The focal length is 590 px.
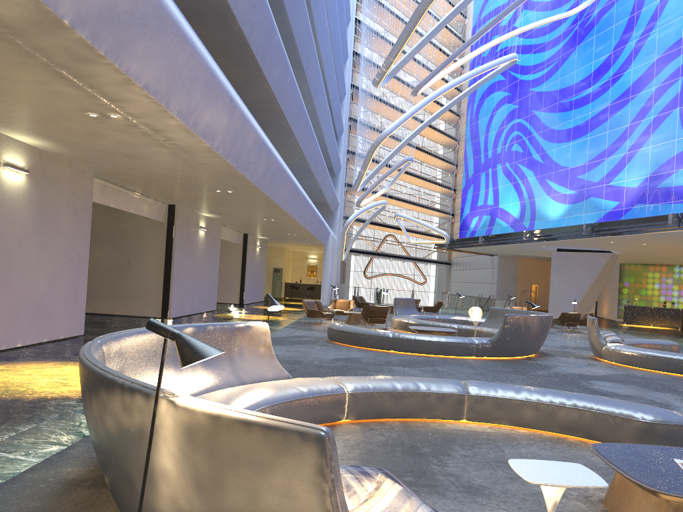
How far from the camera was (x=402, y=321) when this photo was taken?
59.7ft

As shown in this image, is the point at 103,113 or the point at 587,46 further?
the point at 587,46

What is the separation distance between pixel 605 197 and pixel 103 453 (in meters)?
29.0

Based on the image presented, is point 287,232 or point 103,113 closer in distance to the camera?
point 103,113

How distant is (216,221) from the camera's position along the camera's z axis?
22.3m

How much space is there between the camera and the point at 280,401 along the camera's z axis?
212 inches

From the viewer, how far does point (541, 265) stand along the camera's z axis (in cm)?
5003

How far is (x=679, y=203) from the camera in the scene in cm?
2382

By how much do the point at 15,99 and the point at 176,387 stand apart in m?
4.61

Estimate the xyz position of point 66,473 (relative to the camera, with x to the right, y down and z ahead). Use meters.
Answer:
(-1.94, 1.40, 4.18)

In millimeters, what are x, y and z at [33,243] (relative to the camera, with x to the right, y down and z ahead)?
(-5348, -577, 10271)

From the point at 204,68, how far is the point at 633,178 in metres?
23.9

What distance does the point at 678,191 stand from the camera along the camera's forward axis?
23.9 metres

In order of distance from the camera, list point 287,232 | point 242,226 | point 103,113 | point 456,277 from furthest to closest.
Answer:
point 456,277
point 287,232
point 242,226
point 103,113

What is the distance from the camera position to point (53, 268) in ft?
36.0

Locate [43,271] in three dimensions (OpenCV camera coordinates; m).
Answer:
(-5.36, -0.09, 10.65)

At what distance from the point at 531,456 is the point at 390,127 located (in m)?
21.5

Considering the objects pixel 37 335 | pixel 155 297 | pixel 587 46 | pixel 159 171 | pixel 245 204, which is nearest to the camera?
pixel 37 335

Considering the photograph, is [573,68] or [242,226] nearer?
[242,226]

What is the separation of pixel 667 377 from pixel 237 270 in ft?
67.9

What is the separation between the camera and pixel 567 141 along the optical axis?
31.2 metres

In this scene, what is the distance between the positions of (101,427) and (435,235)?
56.8 metres

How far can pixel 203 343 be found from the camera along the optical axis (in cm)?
228
